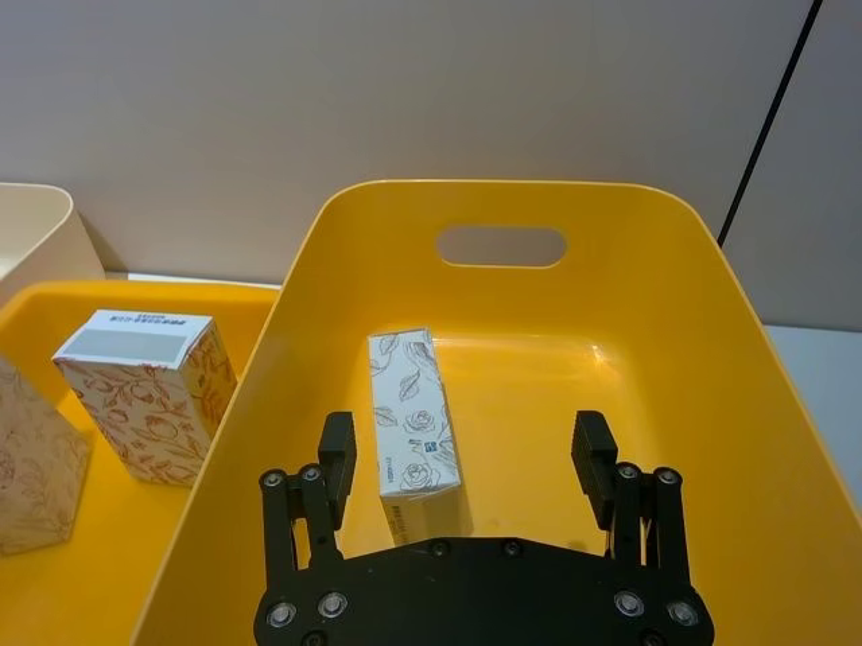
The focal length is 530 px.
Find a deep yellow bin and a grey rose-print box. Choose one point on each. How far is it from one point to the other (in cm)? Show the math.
Deep yellow bin: pixel (639, 329), depth ≈ 33.6 cm
Grey rose-print box: pixel (418, 460), depth ≈ 23.0 cm
Gap in the image plane ≈ 14.8 cm
Depth gap = 33.6 - 23.0 = 10.6 cm
Straight-line distance = √(gap in the image plane² + depth gap²) = √(14.8² + 10.6²) = 18.2 cm
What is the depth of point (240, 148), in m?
0.353
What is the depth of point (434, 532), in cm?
23.8
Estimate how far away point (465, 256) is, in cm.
38.5
